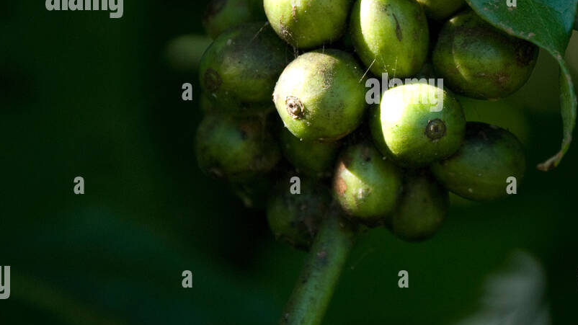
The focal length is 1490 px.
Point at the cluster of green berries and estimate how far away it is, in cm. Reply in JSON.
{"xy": [330, 94], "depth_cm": 20.8}
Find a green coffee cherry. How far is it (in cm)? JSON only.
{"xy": [481, 58], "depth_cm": 20.9}
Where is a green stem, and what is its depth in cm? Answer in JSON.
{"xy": [302, 313], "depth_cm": 21.0}
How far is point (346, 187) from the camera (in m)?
0.214
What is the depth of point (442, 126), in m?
0.208
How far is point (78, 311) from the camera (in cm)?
29.1
